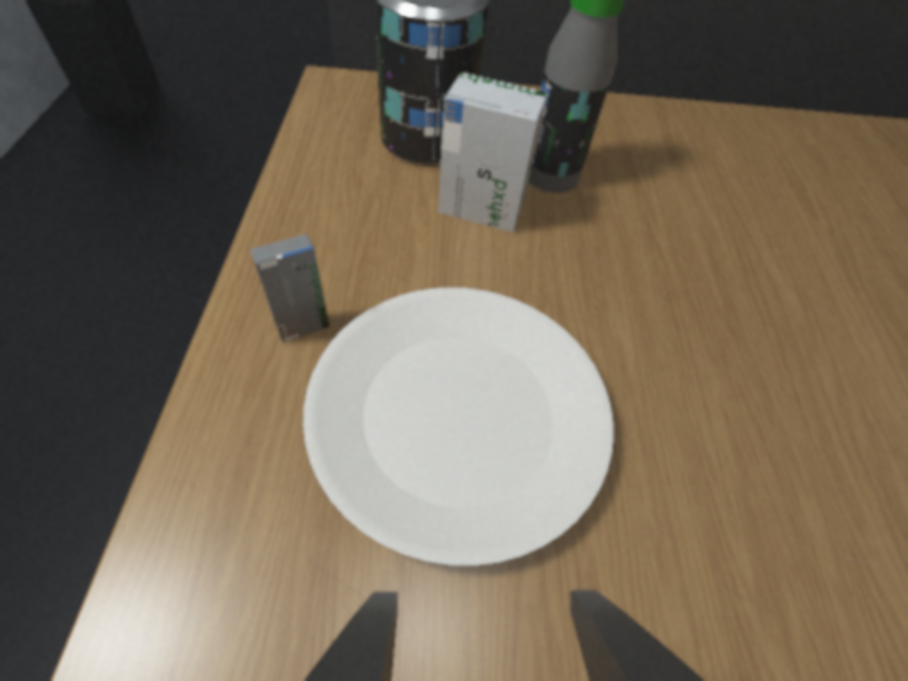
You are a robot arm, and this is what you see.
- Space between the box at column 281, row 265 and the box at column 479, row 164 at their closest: 117 millimetres
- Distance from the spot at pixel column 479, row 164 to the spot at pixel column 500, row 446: 177 millimetres
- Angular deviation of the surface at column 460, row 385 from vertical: 90°
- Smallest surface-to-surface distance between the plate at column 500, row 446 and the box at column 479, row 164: 72 millimetres
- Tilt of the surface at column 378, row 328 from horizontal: 26°
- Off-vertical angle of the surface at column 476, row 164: 0°
